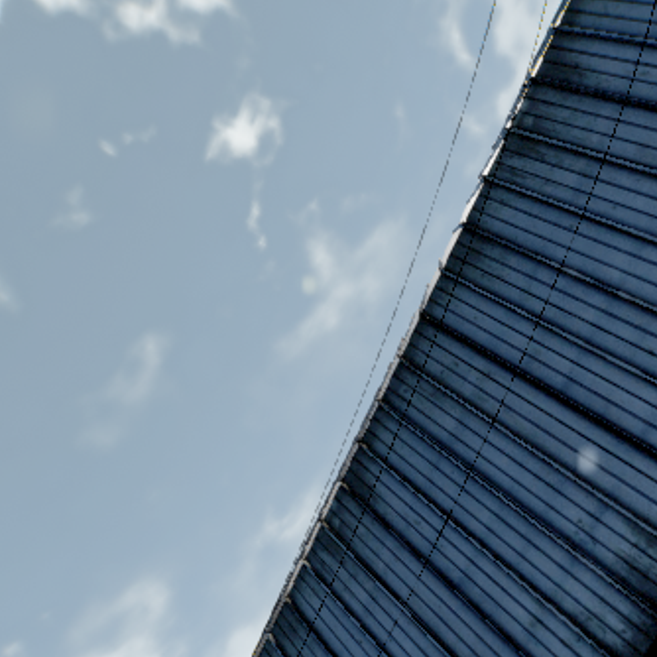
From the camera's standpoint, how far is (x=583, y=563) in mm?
13545

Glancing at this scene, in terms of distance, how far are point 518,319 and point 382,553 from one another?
25.5ft

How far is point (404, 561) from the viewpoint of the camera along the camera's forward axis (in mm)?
17231

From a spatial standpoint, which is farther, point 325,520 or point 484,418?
point 325,520

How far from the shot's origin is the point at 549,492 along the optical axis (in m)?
14.5

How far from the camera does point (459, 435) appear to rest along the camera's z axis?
54.6 ft

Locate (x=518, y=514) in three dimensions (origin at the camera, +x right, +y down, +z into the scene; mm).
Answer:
(4789, 4660, 14963)

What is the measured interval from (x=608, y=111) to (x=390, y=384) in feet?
31.2

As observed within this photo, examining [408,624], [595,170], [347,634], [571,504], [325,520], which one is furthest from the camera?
[325,520]

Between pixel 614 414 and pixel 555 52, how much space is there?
9.90 metres

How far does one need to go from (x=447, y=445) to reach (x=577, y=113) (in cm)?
944

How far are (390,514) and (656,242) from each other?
33.7 feet

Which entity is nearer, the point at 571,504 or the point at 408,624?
the point at 571,504

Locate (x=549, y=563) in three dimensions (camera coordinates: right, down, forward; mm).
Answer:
(5322, 5633, 14133)

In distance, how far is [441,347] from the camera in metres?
17.6

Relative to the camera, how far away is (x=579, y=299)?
48.6 ft

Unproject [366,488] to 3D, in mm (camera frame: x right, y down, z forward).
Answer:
(1257, 4833, 18701)

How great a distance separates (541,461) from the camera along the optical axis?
14756 mm

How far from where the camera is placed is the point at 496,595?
1499 centimetres

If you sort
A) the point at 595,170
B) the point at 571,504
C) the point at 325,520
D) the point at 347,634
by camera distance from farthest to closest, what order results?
1. the point at 325,520
2. the point at 347,634
3. the point at 595,170
4. the point at 571,504

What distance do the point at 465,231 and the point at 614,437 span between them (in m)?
7.25

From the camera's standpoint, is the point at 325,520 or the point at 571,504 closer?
the point at 571,504

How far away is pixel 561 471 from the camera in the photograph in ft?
46.7
